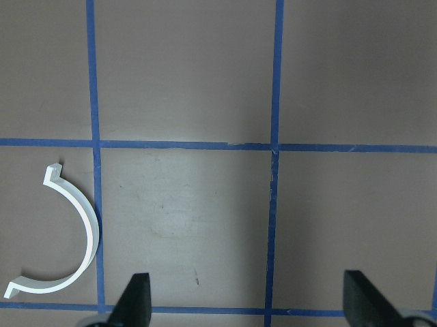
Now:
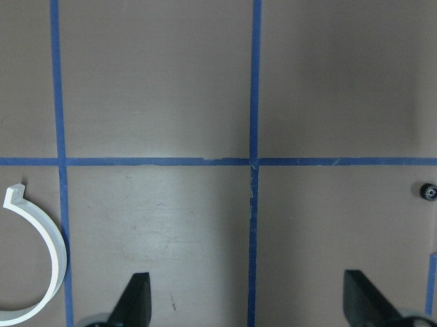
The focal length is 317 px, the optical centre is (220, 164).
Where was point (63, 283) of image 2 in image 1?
[95, 256]
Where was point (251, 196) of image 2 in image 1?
[271, 179]
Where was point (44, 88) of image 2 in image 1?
[81, 75]
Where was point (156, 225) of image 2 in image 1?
[182, 204]
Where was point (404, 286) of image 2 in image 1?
[414, 268]
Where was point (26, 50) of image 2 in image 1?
[65, 39]
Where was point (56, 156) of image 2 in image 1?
[90, 138]
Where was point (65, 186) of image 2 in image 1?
[99, 166]
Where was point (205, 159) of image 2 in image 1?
[228, 143]
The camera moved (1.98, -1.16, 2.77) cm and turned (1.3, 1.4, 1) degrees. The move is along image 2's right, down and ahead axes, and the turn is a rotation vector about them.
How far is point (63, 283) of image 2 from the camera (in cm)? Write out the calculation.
In image 1: (95, 256)
Lens distortion: small
Corrected for the turn = (95, 256) rotated by (-1.3, -1.4, -1) degrees = (87, 267)
Parallax in x = 87 - 63 = 24 px
Pixels from centre = 87 - 220 = -133 px
Depth = (focal length * move right - pixels from centre * move ahead) / parallax = (317 * 1.98 - (-133) * 2.77) / 24 = (627.66 - (-368.41)) / 24 = 996.07 / 24 = 41.5 cm
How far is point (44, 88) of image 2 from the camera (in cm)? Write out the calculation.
In image 1: (81, 75)
Lens distortion: small
Corrected for the turn = (81, 75) rotated by (-1.3, -1.4, -1) degrees = (71, 84)
Parallax in x = 71 - 44 = 27 px
Pixels from centre = 71 - 220 = -149 px
Depth = (focal length * move right - pixels from centre * move ahead) / parallax = (317 * 1.98 - (-149) * 2.77) / 27 = (627.66 - (-412.73)) / 27 = 1040.39 / 27 = 38.5 cm
